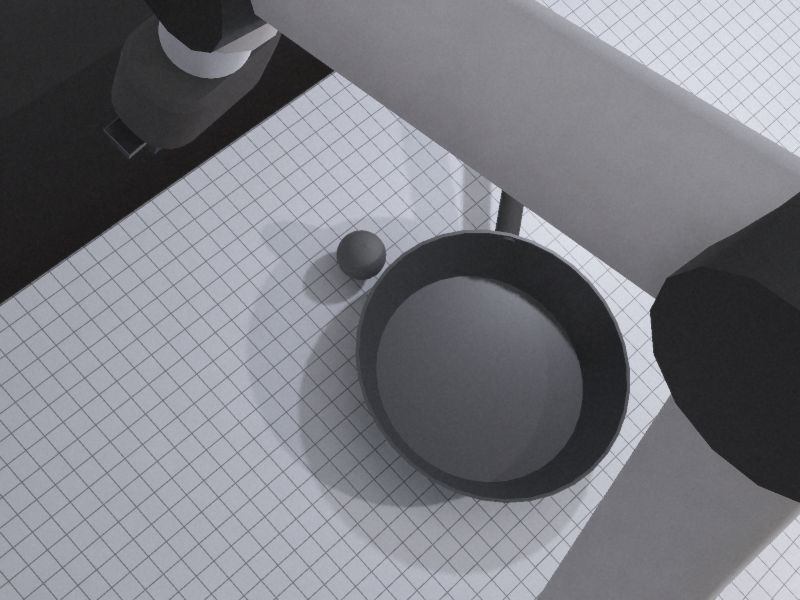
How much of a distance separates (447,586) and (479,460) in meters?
0.109

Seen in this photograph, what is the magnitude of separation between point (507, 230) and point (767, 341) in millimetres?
752

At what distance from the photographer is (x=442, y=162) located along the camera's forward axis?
120.7 cm

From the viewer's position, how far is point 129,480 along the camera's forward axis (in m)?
1.032

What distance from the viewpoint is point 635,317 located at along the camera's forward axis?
1198mm

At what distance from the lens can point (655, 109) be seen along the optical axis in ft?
1.492

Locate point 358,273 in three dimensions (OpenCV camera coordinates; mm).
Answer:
(-35, -22, 1115)

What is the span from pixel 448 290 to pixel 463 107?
2.194ft

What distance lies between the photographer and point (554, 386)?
114.8 cm

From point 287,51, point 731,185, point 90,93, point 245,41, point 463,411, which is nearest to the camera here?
point 731,185

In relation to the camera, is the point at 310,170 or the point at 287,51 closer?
the point at 310,170

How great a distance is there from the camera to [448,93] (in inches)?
19.49

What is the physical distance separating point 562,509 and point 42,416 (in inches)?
17.06

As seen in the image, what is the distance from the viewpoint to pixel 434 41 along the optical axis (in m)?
0.499

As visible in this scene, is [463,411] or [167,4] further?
[463,411]

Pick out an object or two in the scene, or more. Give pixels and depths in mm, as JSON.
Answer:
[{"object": "ball", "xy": [361, 255], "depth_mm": 1107}]

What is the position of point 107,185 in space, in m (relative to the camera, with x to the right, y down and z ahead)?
(-0.348, -0.136, 1.566)

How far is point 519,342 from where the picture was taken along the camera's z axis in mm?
1155
